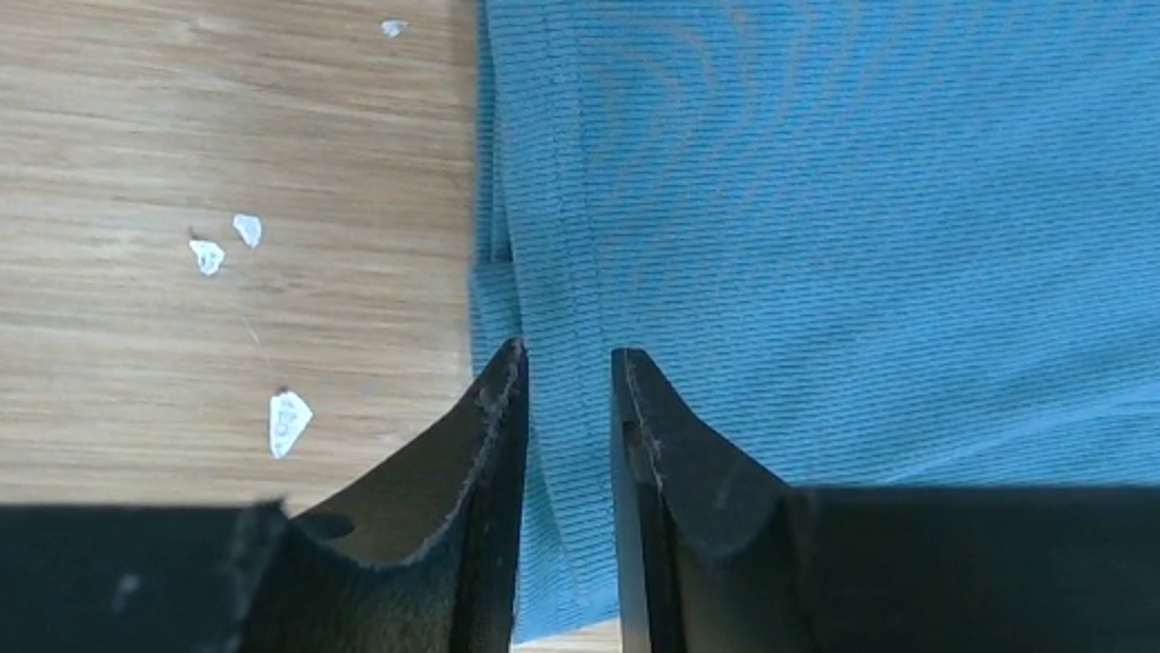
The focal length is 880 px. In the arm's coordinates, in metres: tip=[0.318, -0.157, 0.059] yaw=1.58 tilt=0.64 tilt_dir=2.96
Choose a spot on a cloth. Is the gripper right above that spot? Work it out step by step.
Cloth: pixel (940, 217)
Spot straight below the gripper: (549, 297)
Offset right in the picture ≈ 0.090 m
Offset up in the picture ≈ 0.014 m
Picture right, in the arm's axes = (cos(yaw), sin(yaw)) = (cos(1.58), sin(1.58)) = (-0.009, 1.000)
Picture up, in the arm's axes = (-sin(yaw), cos(yaw)) = (-1.000, -0.009)
Move = offset right * picture right + offset up * picture up = 0.090 * (-0.009, 1.000) + 0.014 * (-1.000, -0.009) = (-0.015, 0.090) m
Target = tip + move = (0.318, -0.157) + (-0.015, 0.090) = (0.303, -0.067) m
Length of the move = sqrt((-0.015)^2 + 0.090^2) = 0.091 m
Lined up (within 0.02 m)? 0.091 >= 0.02, so no
